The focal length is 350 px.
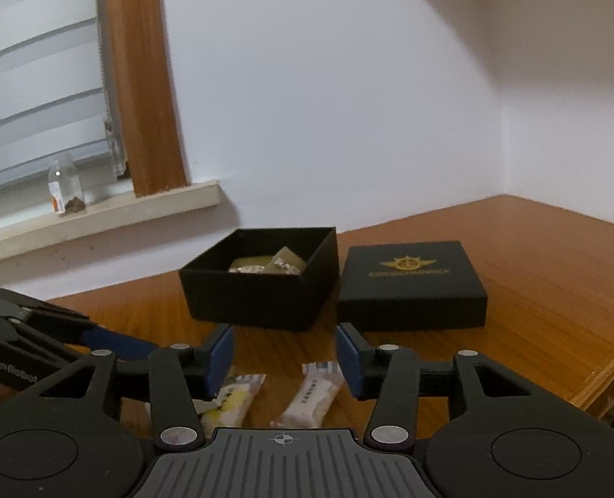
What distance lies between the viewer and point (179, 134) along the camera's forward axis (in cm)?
44.0

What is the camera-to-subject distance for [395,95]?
0.526m

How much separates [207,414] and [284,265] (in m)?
0.172

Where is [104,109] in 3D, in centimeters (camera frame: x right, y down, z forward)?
(-29.9, -20.9, 44.5)

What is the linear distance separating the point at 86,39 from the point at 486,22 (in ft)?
2.355

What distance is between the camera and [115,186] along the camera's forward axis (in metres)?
0.512

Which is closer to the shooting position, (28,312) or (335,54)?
(28,312)

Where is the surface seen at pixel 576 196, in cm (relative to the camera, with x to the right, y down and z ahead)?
(47.4, -8.9, 49.6)

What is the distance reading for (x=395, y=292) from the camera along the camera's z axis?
0.295 m

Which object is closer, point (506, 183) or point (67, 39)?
point (67, 39)

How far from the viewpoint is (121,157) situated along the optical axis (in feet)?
1.503

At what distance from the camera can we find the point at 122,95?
393mm

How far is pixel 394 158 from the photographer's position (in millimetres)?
557

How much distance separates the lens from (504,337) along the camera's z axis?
10.15 inches

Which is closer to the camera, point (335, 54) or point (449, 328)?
point (449, 328)

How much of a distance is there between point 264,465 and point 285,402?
0.196m

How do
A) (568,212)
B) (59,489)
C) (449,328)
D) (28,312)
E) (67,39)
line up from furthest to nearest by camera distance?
(568,212)
(67,39)
(449,328)
(28,312)
(59,489)

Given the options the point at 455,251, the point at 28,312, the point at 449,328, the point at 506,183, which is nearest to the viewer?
the point at 28,312

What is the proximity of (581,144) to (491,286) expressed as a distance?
366 millimetres

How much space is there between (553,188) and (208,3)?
646 millimetres

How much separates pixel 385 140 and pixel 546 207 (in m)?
0.325

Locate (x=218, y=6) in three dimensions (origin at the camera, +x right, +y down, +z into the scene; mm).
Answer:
(-116, -334, 402)

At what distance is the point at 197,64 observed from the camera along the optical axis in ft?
1.376
